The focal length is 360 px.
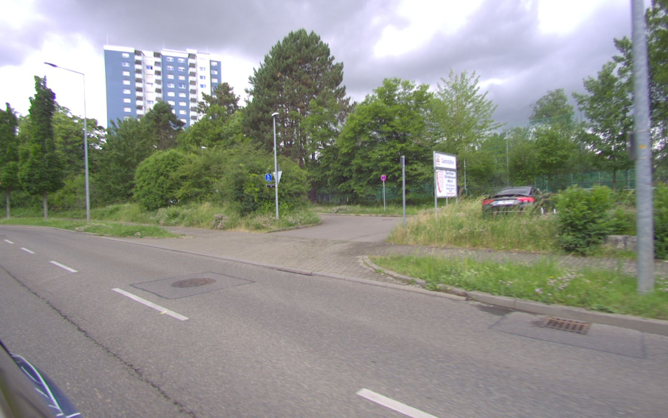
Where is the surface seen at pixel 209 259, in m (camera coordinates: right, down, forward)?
(-3.65, 1.44, 10.42)

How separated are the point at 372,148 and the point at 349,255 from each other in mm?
26873

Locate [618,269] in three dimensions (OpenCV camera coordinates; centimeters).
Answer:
(464, 96, 593)

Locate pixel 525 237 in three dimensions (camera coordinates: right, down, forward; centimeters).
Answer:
(530, 75, 999)

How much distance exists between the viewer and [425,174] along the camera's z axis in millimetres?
26350

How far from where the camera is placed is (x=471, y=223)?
11242 mm

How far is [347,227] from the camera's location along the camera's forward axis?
19312 millimetres

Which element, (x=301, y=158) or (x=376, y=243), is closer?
(x=376, y=243)

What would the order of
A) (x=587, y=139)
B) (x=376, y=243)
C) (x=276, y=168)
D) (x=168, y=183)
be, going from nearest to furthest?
(x=376, y=243) → (x=276, y=168) → (x=587, y=139) → (x=168, y=183)

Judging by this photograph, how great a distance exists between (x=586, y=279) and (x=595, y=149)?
21846 mm

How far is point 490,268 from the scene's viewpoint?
661cm

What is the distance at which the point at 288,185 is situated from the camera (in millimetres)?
20998

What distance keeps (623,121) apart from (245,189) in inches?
899

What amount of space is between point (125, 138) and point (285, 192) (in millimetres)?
27349

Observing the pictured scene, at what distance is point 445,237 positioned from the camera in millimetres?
11519

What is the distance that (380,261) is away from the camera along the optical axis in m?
8.52

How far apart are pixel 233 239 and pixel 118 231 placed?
813 cm

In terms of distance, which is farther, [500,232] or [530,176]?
[530,176]

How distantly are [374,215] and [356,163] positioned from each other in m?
4.91

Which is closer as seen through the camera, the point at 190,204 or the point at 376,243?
the point at 376,243

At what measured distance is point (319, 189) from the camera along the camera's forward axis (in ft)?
121

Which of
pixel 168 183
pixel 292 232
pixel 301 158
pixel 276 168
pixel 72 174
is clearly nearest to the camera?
pixel 292 232

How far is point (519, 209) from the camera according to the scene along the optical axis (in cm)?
1047
